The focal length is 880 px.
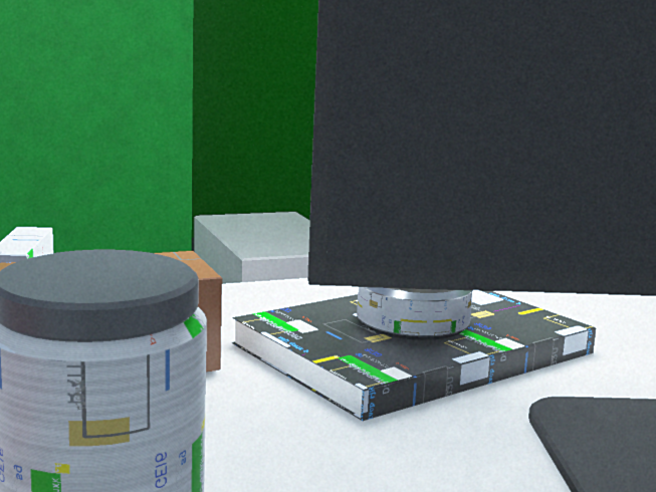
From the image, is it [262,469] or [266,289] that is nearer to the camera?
[262,469]

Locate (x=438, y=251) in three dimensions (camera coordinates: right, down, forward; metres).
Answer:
(0.057, 0.003, 0.452)

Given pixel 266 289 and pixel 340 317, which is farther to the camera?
pixel 266 289

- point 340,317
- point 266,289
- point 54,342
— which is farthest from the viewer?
point 266,289

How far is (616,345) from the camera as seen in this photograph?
696 mm

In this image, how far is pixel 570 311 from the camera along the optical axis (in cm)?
77.6

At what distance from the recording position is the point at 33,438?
32.2cm

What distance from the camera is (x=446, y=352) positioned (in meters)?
0.605

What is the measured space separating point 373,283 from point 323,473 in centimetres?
10.9

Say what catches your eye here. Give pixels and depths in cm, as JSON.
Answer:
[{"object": "book", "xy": [403, 365], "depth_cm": 57.8}, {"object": "can", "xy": [415, 311], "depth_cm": 61.8}, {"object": "jar", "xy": [96, 398], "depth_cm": 31.7}]

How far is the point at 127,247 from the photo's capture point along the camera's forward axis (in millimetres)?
2610

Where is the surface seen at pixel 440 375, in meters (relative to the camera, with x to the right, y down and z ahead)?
(0.074, 0.084, 0.577)

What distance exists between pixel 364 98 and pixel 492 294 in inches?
13.94

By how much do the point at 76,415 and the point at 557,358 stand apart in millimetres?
423

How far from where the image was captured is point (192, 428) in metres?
0.350

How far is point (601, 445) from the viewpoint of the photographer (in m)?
0.504

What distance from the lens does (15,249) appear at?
2.037ft

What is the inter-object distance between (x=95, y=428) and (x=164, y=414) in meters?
0.026
